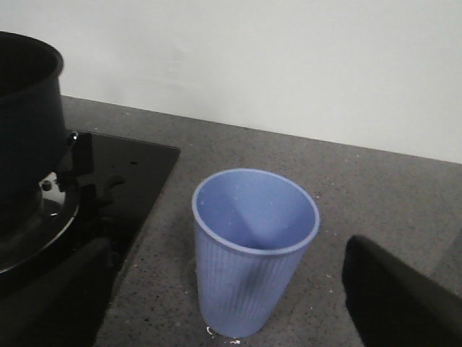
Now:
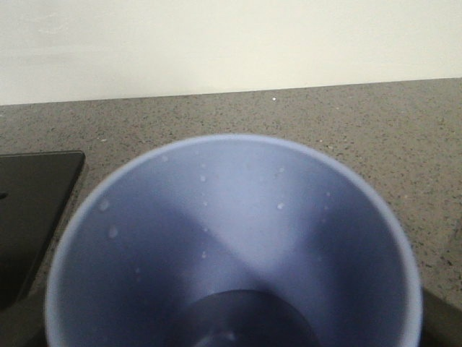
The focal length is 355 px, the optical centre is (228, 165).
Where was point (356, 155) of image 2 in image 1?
[347, 191]
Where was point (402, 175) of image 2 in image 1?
[371, 210]
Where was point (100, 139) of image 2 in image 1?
[189, 144]
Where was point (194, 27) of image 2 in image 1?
[263, 88]
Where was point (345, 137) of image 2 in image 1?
[344, 180]
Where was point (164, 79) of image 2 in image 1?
[235, 114]
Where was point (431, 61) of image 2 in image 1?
[421, 143]
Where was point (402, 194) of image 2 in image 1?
[367, 220]
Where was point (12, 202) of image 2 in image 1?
[139, 167]
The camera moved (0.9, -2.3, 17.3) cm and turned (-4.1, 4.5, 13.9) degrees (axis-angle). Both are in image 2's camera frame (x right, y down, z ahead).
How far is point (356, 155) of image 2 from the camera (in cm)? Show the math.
In image 1: (347, 191)
Lens distortion: small
Corrected for the turn = (347, 191) rotated by (4.1, -4.5, -13.9) degrees = (317, 140)
Disparity in x = 317 - 356 = -39 px
Pixels from centre = 317 - 228 = 89 px
Depth = (focal length * move right - pixels from centre * move ahead) / disparity = (355 * 0.9 - 89 * 17.3) / (-39) = (319.5 - 1539.7) / (-39) = -1220.2 / (-39) = 31.3 cm
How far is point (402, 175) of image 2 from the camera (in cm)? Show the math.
In image 1: (371, 210)
Lens distortion: small
Corrected for the turn = (371, 210) rotated by (4.1, -4.5, -13.9) degrees = (343, 153)
Disparity in x = 343 - 402 = -59 px
Pixels from centre = 343 - 228 = 115 px
Depth = (focal length * move right - pixels from centre * move ahead) / disparity = (355 * 0.9 - 115 * 17.3) / (-59) = (319.5 - 1989.5) / (-59) = -1670 / (-59) = 28.3 cm
